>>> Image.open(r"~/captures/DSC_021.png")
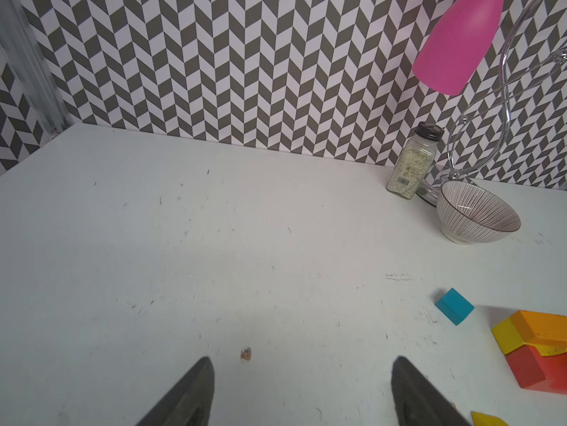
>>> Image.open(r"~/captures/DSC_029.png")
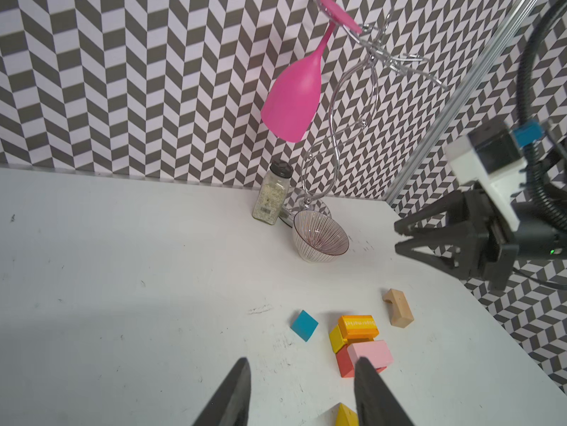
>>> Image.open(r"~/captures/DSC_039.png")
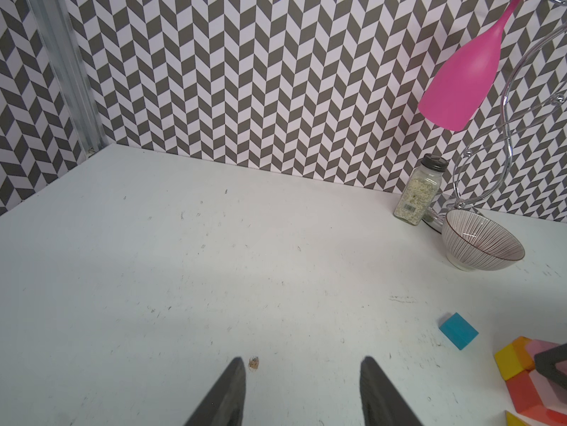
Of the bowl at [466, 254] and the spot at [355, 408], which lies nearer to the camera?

The spot at [355, 408]

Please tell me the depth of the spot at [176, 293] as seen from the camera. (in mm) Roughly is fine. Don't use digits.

Two hundred sixty-four millimetres

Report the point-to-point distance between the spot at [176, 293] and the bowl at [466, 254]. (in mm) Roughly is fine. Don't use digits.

Three hundred ninety-five millimetres

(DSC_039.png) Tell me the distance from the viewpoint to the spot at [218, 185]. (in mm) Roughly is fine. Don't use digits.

Four hundred fifty-three millimetres

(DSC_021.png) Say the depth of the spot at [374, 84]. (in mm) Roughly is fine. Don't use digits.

Four hundred fifty-seven millimetres

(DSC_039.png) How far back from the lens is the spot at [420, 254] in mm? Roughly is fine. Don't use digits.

Three hundred eighty-two millimetres

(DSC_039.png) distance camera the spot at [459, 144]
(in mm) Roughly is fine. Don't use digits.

Five hundred eighteen millimetres

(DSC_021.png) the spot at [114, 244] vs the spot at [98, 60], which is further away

The spot at [98, 60]

